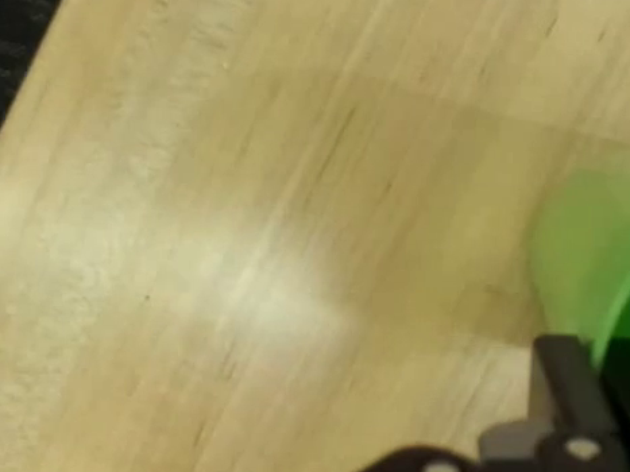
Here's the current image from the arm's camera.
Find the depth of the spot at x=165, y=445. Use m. 0.320
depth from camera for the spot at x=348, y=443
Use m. 0.317
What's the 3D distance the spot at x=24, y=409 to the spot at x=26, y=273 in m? 0.044
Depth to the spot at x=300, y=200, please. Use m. 0.313
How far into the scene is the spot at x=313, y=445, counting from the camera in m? 0.318
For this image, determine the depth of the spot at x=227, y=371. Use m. 0.318
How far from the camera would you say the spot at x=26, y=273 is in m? 0.320
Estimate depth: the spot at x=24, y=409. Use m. 0.323
